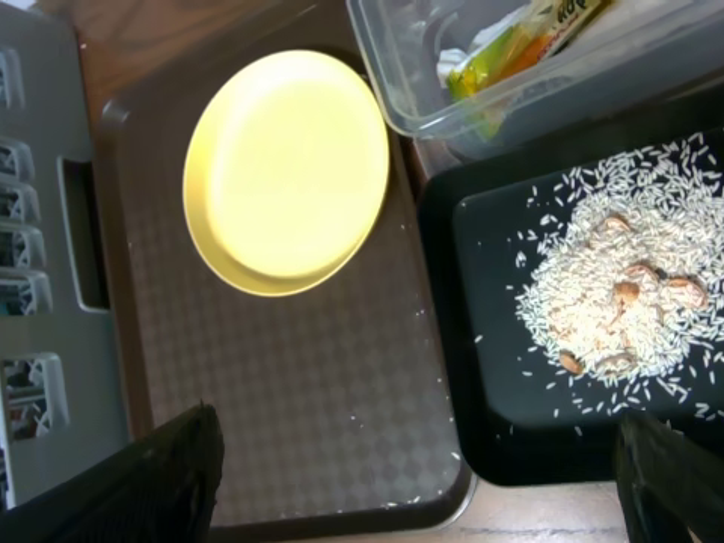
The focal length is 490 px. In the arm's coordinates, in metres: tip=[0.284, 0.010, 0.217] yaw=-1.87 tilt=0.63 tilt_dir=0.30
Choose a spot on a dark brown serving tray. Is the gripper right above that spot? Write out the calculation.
Dark brown serving tray: at (314, 364)
Going straight down, the gripper lands at: (552, 355)
Error right in the picture ≈ -0.172 m
Error up in the picture ≈ -0.013 m
Picture right, in the arm's axes = (cos(yaw), sin(yaw)) = (cos(-1.87), sin(-1.87)) = (-0.295, -0.956)
Picture up, in the arm's axes = (-sin(yaw), cos(yaw)) = (0.956, -0.295)
Move = error right × picture right + error up × picture up = -0.172 × (-0.295, -0.956) + (-0.013) × (0.956, -0.295) = (0.038, 0.168) m
Goal = tip + move = (0.284, 0.010) + (0.038, 0.168) = (0.322, 0.178) m
Length of the move = √(0.038² + 0.168²) = 0.172 m
Lined up (within 0.02 m)? 0.172 ≥ 0.02, so no
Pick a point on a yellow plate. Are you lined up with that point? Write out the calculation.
Yellow plate: at (287, 160)
Going straight down, the gripper lands at: (552, 355)
Error right in the picture ≈ -0.197 m
Error up in the picture ≈ 0.143 m
Picture right, in the arm's axes = (cos(yaw), sin(yaw)) = (cos(-1.87), sin(-1.87)) = (-0.295, -0.956)
Picture up, in the arm's axes = (-sin(yaw), cos(yaw)) = (0.956, -0.295)
Move = error right × picture right + error up × picture up = -0.197 × (-0.295, -0.956) + 0.143 × (0.956, -0.295) = (0.195, 0.146) m
Goal = tip + move = (0.284, 0.010) + (0.195, 0.146) = (0.479, 0.156) m
Length of the move = √(0.195² + 0.146²) = 0.244 m
Lined up (within 0.02 m)? 0.244 ≥ 0.02, so no
